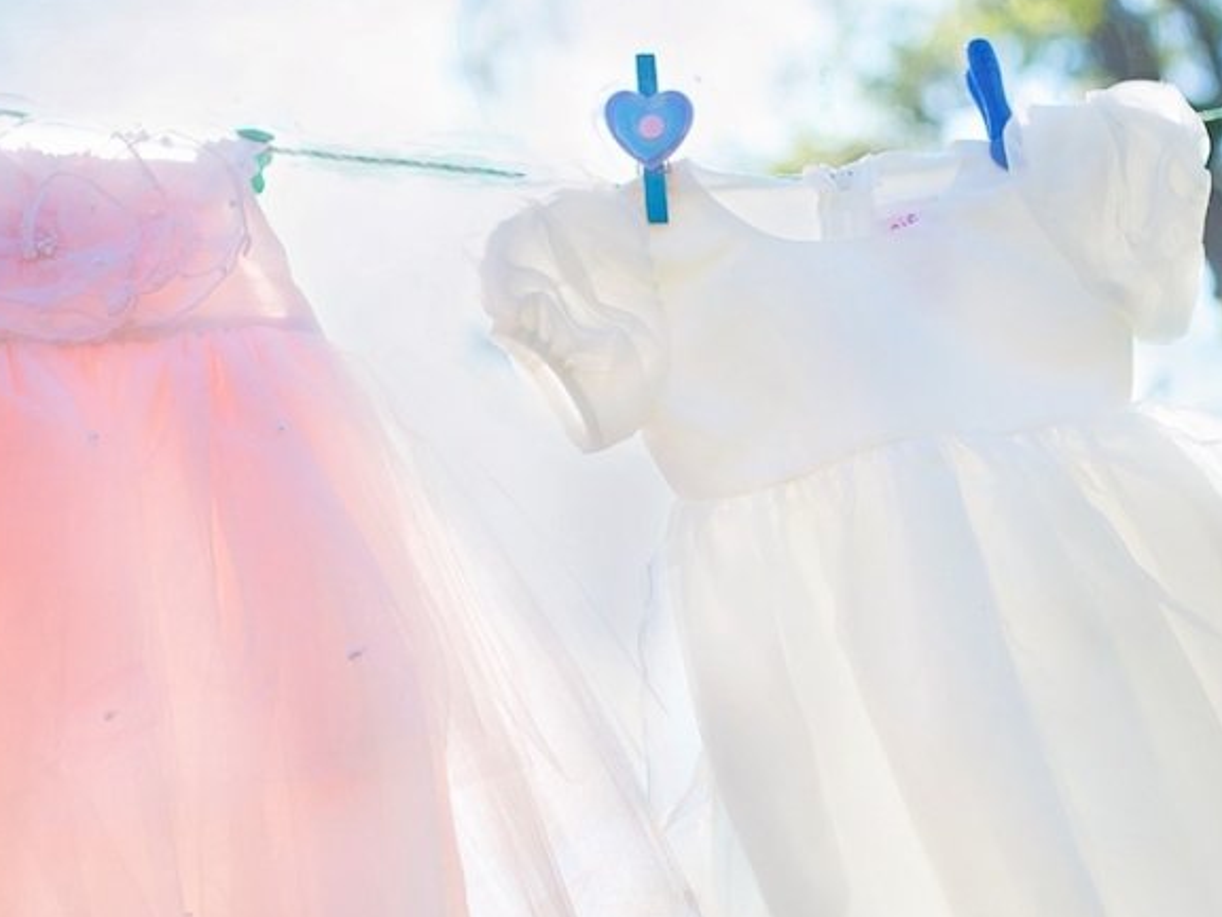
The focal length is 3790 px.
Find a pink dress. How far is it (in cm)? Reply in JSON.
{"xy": [104, 733], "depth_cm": 102.2}
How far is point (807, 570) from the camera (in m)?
1.073
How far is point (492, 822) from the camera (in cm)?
105.7
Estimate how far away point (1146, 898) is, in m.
1.021
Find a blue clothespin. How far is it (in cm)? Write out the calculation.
Location: (651, 132)
Edges: (647, 54), (657, 223)
Size in the image = √((657 − 647)² + (223 − 54)²) = 169 px
True size ≈ 5.0 cm
Distance = focal length × true size / size in the image = 3790 × 5.0 / 169 = 112.1 cm
